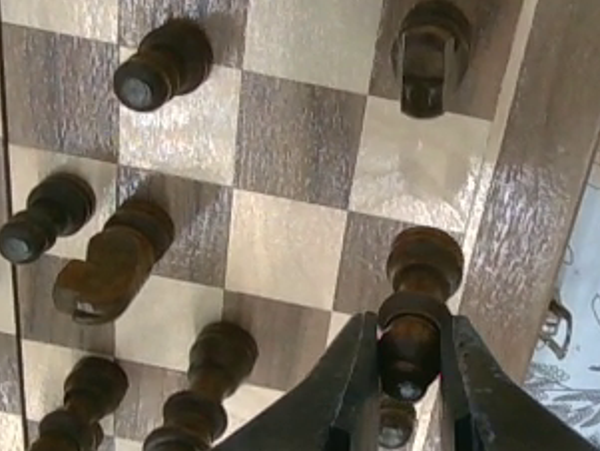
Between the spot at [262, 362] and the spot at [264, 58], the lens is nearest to the spot at [264, 58].
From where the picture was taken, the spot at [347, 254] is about twenty centimetres away.
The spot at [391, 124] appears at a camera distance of eighteen centimetres.
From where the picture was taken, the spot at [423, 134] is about eighteen centimetres away.
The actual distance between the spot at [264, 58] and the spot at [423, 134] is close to four centimetres.
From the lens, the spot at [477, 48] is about seventeen centimetres away.
